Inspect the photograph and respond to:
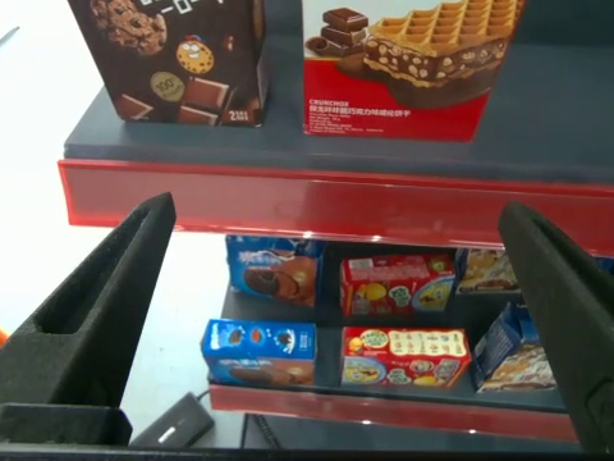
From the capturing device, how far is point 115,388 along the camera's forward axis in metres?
0.089

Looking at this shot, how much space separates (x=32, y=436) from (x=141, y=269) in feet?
0.155

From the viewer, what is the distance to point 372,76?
0.218 m

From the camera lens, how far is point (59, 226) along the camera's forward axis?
1.479m

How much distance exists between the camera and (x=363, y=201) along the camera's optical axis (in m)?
0.240

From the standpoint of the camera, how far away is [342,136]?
0.250 metres

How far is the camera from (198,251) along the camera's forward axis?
137.9 centimetres

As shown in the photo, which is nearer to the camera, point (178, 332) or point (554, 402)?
point (554, 402)

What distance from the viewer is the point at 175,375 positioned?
1128mm

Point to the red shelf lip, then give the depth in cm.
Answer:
(380, 204), 24.0 cm

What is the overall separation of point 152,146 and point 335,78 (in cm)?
11.3

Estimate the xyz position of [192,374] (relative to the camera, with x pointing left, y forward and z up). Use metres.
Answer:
(0.312, 1.131, -0.394)

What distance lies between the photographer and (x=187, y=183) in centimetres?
24.3

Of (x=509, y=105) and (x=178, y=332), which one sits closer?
(x=509, y=105)

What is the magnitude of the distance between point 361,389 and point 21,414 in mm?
541

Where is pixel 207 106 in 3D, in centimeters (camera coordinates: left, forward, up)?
(5.9, 24.9, 7.3)

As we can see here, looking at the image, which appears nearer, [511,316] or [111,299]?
[111,299]
